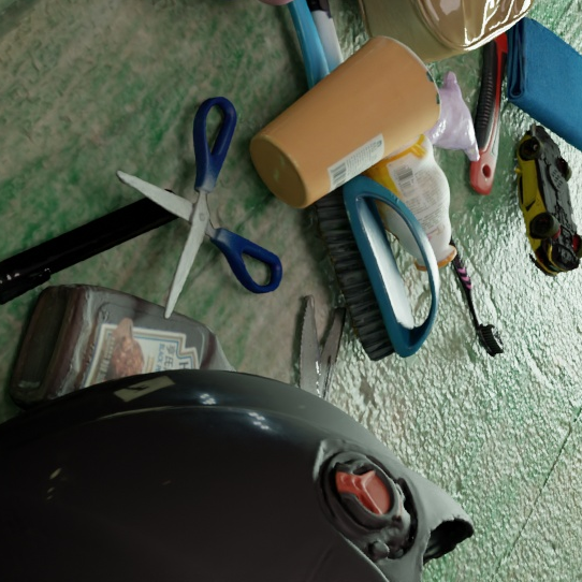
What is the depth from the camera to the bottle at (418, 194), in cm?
76.1
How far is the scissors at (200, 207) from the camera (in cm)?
61.0
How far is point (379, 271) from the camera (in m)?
0.688
